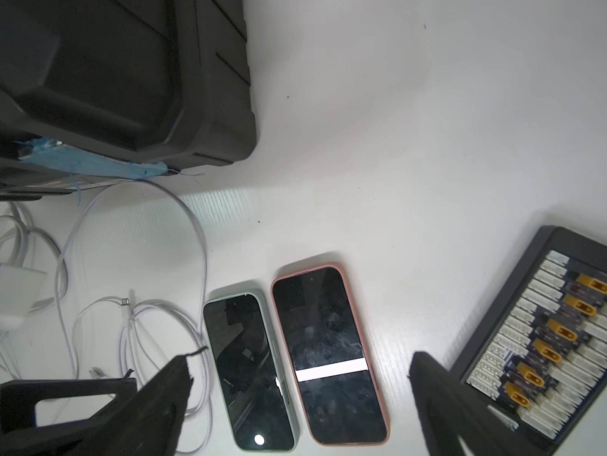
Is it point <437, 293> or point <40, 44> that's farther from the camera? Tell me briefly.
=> Farther: point <437, 293>
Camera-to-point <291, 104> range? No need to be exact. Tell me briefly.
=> I'd say 0.24 m.
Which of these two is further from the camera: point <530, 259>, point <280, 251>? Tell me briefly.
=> Farther: point <280, 251>
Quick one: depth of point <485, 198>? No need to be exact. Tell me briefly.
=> Point <485, 198> sits about 0.20 m away.
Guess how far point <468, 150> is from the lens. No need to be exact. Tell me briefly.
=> Approximately 0.20 m.
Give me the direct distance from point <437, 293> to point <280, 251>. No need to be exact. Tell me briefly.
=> Just about 0.14 m.
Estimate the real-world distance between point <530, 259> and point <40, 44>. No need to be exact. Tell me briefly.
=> The distance is about 0.29 m.
